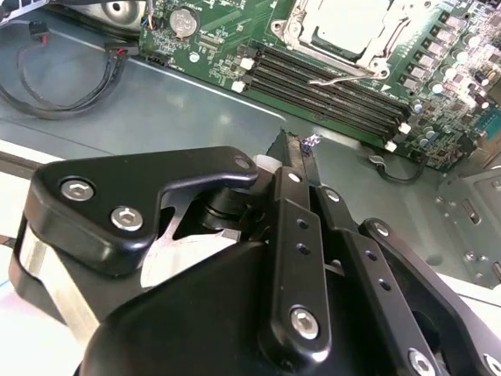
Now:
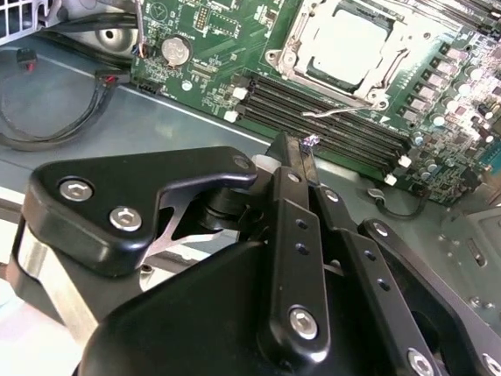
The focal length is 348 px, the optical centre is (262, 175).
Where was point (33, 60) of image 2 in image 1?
[46, 33]
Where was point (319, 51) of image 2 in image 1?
[323, 21]
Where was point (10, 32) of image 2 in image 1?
[23, 5]
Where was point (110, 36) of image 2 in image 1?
[117, 8]
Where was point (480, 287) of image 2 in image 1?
[474, 242]
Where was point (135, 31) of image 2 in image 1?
[142, 4]
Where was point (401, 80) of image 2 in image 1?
[402, 48]
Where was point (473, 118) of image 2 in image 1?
[470, 86]
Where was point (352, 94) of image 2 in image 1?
[355, 63]
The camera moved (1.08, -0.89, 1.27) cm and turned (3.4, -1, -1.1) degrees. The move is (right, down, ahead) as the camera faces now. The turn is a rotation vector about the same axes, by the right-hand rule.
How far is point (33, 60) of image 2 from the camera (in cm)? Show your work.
In image 1: (46, 33)
Lens distortion: small
Corrected for the turn = (46, 33) rotated by (-3.4, 1, 1.1) degrees = (61, 54)
Shift in x = 61 - 33 = 28 px
Pixels from centre = 61 - 262 = -201 px
Depth = (focal length * move right - pixels from centre * move ahead) / shift = (348 * 1.08 - (-201) * 1.27) / 28 = (375.84 - (-255.27)) / 28 = 631.11 / 28 = 22.5 cm
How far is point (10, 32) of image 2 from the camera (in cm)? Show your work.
In image 1: (23, 5)
Lens distortion: small
Corrected for the turn = (23, 5) rotated by (-3.4, 1, 1.1) degrees = (41, 27)
Shift in x = 41 - 10 = 31 px
Pixels from centre = 41 - 262 = -221 px
Depth = (focal length * move right - pixels from centre * move ahead) / shift = (348 * 1.08 - (-221) * 1.27) / 31 = (375.84 - (-280.67)) / 31 = 656.51 / 31 = 21.2 cm
